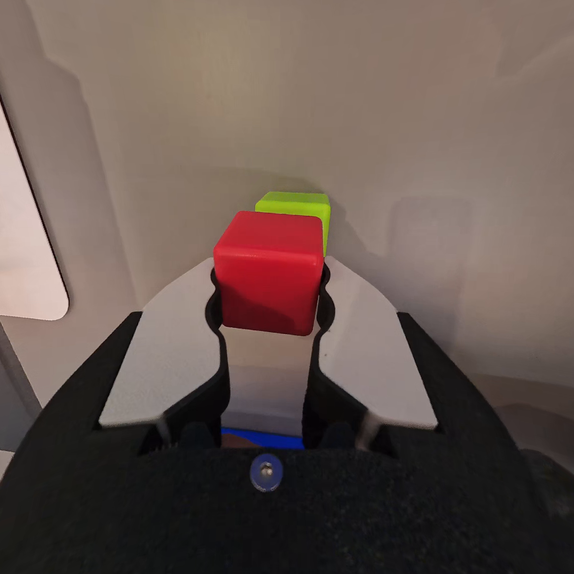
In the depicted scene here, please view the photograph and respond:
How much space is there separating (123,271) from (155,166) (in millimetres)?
94

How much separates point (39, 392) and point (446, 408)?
423mm

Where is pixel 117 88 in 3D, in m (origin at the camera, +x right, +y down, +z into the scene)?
(-0.108, -0.126, 0.165)

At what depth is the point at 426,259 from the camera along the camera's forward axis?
0.646ft

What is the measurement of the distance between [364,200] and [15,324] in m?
0.351

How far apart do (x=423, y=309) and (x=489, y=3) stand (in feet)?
0.568

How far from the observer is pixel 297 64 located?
0.502ft

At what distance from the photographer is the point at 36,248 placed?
219mm

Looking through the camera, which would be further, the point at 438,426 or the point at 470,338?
the point at 470,338

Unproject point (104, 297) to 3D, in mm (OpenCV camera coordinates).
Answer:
(-165, 9, 240)

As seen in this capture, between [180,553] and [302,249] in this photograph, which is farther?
[302,249]

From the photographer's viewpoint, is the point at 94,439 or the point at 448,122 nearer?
the point at 94,439

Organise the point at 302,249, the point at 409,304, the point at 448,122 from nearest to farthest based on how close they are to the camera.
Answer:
the point at 302,249
the point at 448,122
the point at 409,304

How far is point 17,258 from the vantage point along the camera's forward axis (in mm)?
226

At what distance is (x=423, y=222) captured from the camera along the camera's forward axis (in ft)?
0.611

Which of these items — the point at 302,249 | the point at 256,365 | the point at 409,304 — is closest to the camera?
the point at 302,249

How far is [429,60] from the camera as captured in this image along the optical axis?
14.8 cm

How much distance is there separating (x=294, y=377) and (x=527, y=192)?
215 mm

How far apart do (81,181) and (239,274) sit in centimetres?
17.7

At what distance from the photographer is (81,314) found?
0.252m

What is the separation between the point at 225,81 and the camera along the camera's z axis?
0.159m

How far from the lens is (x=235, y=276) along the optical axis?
10.6cm

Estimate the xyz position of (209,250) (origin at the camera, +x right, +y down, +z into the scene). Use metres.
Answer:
(-0.060, -0.029, 0.209)
